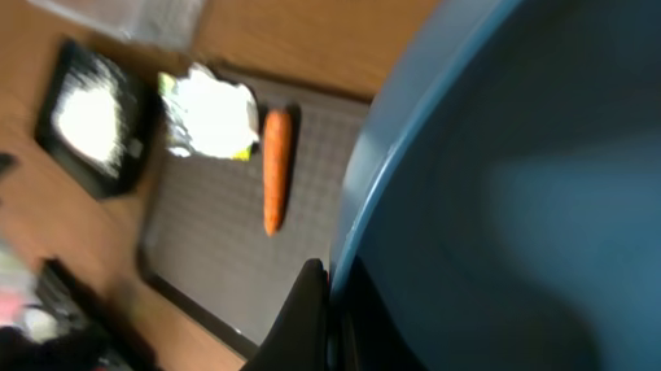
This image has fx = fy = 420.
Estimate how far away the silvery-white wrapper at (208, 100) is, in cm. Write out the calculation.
Real size ≈ 10.5 cm
Endpoints: (208, 69), (208, 155)
Size in the image = 155 - 69 = 86 px
Distance from the camera = focal length × real size / size in the image = 420 × 10.5 / 86 = 51.3 cm
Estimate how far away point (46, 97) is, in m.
0.718
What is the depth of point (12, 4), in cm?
84.0
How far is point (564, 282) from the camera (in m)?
0.149
